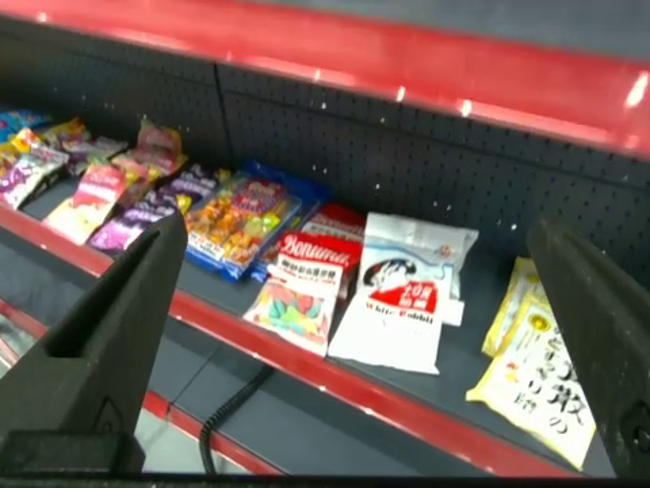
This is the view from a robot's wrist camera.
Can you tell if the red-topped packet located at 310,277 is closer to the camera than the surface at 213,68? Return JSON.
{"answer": true}
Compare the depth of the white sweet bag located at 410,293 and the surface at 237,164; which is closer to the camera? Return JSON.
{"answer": "white sweet bag located at 410,293"}
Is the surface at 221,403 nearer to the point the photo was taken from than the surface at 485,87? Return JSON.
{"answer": false}
